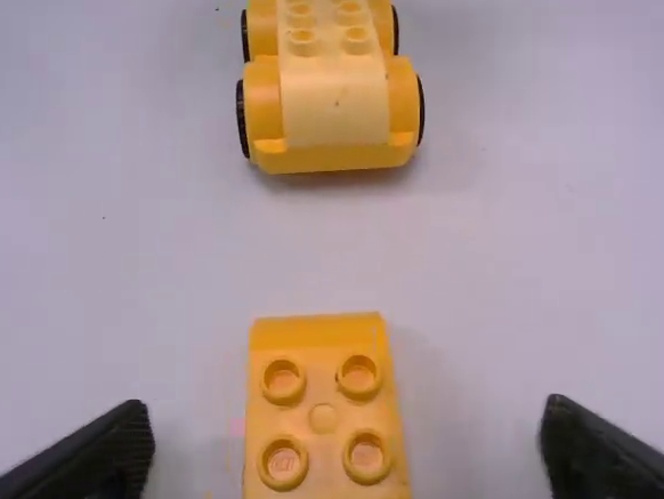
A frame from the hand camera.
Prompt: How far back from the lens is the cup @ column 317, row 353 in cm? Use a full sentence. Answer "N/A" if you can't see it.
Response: N/A

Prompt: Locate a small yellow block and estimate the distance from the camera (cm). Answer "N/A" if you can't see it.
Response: column 323, row 437, 8.5 cm

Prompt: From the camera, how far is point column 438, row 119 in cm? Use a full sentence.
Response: The camera's distance to point column 438, row 119 comes out to 17.8 cm.

